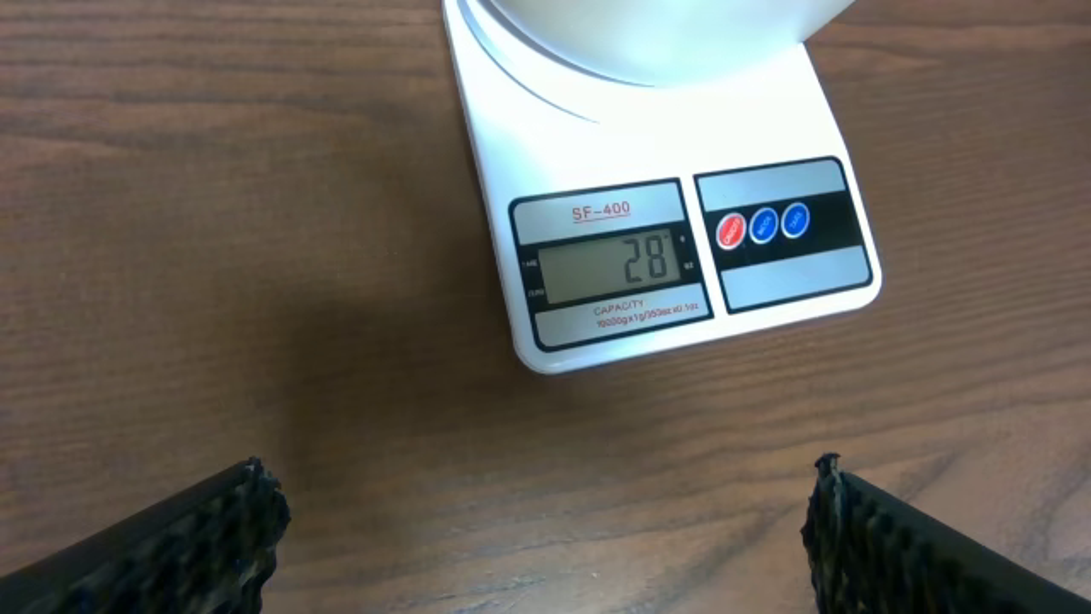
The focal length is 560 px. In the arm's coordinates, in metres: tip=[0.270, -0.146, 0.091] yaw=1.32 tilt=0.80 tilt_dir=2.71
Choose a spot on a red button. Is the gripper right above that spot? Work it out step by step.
Red button: at (733, 224)
Going straight down, the gripper lands at: (494, 499)
Error right in the image ≈ 0.087 m
Error up in the image ≈ 0.101 m
Image right, in the arm's axes = (cos(yaw), sin(yaw)) = (cos(1.32), sin(1.32)) = (0.248, 0.969)
Image up, in the arm's axes = (-sin(yaw), cos(yaw)) = (-0.969, 0.248)
Move = error right × image right + error up × image up = 0.087 × (0.248, 0.969) + 0.101 × (-0.969, 0.248) = (-0.076, 0.109) m
Target = tip + move = (0.270, -0.146) + (-0.076, 0.109) = (0.194, -0.037) m
Length of the move = √((-0.076)² + 0.109²) = 0.133 m
Lined up (within 0.02 m)? 0.133 ≥ 0.02, so no
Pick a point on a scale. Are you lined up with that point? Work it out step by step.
Scale: at (679, 227)
Going straight down, the gripper lands at: (494, 499)
Error right in the image ≈ 0.064 m
Error up in the image ≈ 0.097 m
Image right, in the arm's axes = (cos(yaw), sin(yaw)) = (cos(1.32), sin(1.32)) = (0.248, 0.969)
Image up, in the arm's axes = (-sin(yaw), cos(yaw)) = (-0.969, 0.248)
Move = error right × image right + error up × image up = 0.064 × (0.248, 0.969) + 0.097 × (-0.969, 0.248) = (-0.078, 0.086) m
Target = tip + move = (0.270, -0.146) + (-0.078, 0.086) = (0.192, -0.060) m
Length of the move = √((-0.078)² + 0.086²) = 0.116 m
Lined up (within 0.02 m)? 0.116 ≥ 0.02, so no
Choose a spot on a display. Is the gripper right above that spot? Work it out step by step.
Display: at (623, 263)
Going straight down, the gripper lands at: (494, 499)
Error right in the image ≈ 0.042 m
Error up in the image ≈ 0.081 m
Image right, in the arm's axes = (cos(yaw), sin(yaw)) = (cos(1.32), sin(1.32)) = (0.248, 0.969)
Image up, in the arm's axes = (-sin(yaw), cos(yaw)) = (-0.969, 0.248)
Move = error right × image right + error up × image up = 0.042 × (0.248, 0.969) + 0.081 × (-0.969, 0.248) = (-0.068, 0.061) m
Target = tip + move = (0.270, -0.146) + (-0.068, 0.061) = (0.202, -0.085) m
Length of the move = √((-0.068)² + 0.061²) = 0.091 m
Lined up (within 0.02 m)? 0.091 ≥ 0.02, so no
